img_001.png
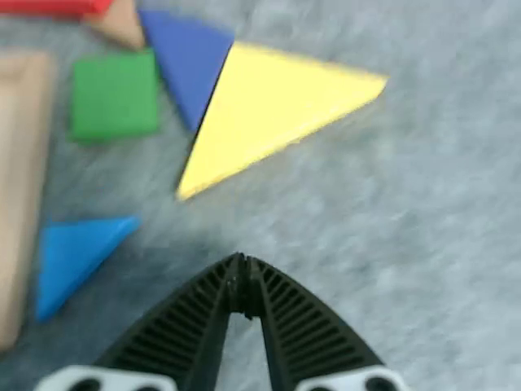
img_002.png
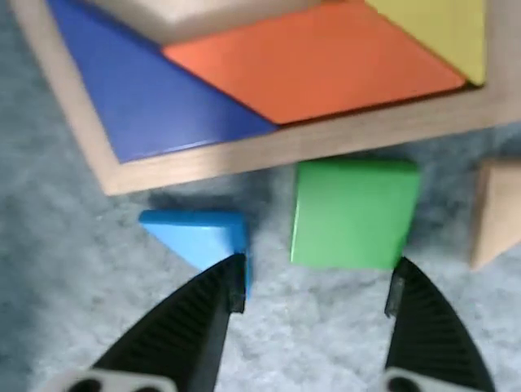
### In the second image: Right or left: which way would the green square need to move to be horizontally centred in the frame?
left

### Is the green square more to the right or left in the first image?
left

